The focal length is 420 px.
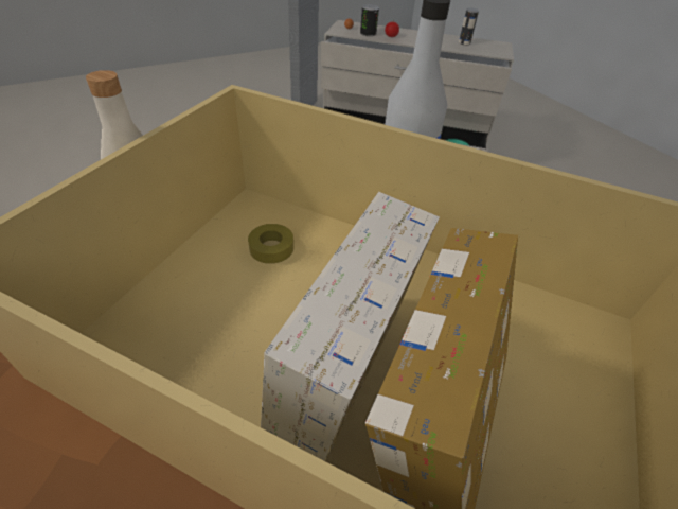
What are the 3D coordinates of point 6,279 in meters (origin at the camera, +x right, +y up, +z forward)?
(-0.300, -0.022, 0.379)

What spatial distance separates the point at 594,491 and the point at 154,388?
39.5 cm

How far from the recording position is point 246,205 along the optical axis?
2.176ft

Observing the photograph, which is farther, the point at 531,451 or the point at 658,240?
the point at 658,240

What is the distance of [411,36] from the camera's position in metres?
1.88

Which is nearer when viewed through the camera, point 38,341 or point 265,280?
point 38,341

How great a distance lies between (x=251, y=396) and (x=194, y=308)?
0.465ft

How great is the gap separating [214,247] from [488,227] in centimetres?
37.2

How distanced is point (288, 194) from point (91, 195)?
291 mm

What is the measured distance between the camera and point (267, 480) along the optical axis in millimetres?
276

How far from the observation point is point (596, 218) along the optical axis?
473 mm

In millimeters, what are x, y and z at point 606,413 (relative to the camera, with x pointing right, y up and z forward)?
(281, -166, 441)

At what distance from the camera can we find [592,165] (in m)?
2.21

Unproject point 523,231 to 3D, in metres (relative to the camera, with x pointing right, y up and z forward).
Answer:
(0.230, 0.028, 0.523)

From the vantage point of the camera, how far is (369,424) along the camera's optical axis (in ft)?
0.83

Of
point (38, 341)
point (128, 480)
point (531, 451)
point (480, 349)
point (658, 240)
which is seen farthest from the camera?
point (658, 240)

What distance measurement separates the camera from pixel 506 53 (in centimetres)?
178.0

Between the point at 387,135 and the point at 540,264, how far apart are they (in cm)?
25.8

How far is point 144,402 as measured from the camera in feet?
0.94

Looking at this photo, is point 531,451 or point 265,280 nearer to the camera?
point 531,451

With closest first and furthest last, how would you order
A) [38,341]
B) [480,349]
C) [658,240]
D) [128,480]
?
1. [480,349]
2. [38,341]
3. [128,480]
4. [658,240]

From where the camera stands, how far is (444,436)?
0.24 metres

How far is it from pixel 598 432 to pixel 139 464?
0.45m
